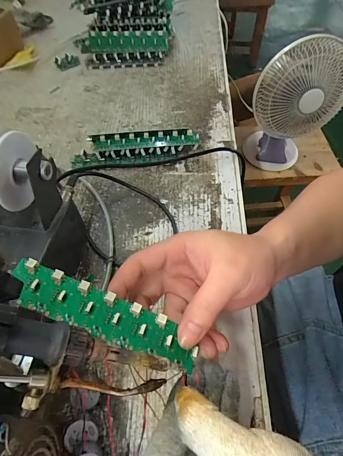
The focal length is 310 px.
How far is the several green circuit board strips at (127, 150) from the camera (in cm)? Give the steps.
Edge pixels: (74, 156), (199, 144)
Real size ~ 17.0 cm
Size in the image = sqrt((199 - 74)**2 + (156 - 144)**2) = 126 px
Distance from the camera = focal length * real size / size in the image = 310 * 17.0 / 126 = 41.8 cm
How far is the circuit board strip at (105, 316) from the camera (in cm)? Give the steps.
Edge pixels: (12, 274), (197, 355)
Real size ~ 13.9 cm
Size in the image = sqrt((197 - 12)**2 + (355 - 274)**2) = 202 px
Distance from the camera = focal length * real size / size in the image = 310 * 13.9 / 202 = 21.3 cm
